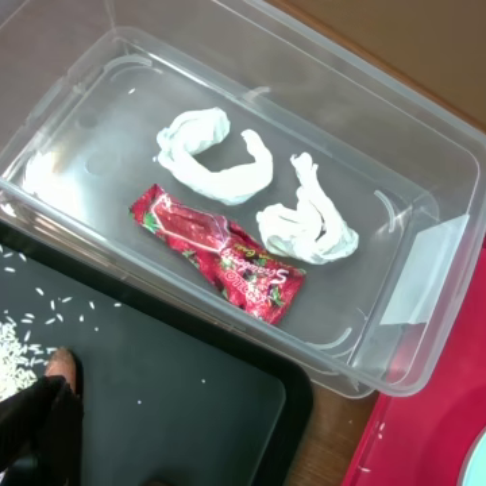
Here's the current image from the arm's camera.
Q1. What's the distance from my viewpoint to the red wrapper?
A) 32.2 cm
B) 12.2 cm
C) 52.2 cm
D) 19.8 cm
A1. A) 32.2 cm

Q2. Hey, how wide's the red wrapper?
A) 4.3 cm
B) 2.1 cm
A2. A) 4.3 cm

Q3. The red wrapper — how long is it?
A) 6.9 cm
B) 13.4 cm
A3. B) 13.4 cm

